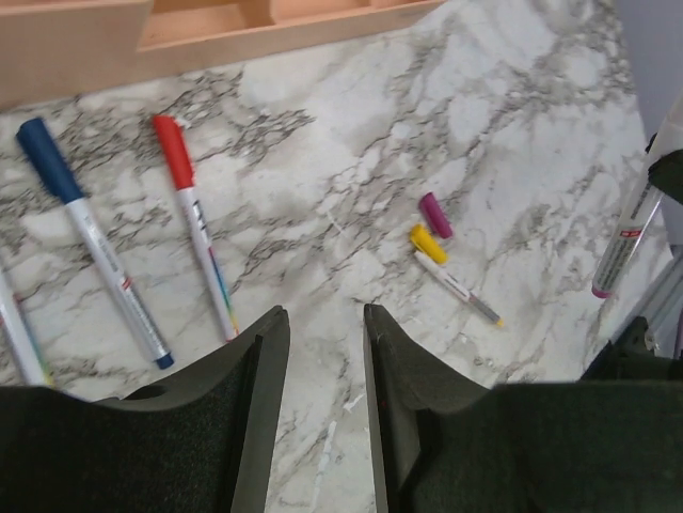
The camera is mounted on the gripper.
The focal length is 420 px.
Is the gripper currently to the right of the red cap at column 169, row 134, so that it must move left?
Yes
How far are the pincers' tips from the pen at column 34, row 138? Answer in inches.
6.7 in
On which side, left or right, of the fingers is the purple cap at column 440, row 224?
Right
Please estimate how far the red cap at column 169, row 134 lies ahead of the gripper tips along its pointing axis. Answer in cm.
12.4 cm
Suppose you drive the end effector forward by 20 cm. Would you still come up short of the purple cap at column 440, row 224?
No
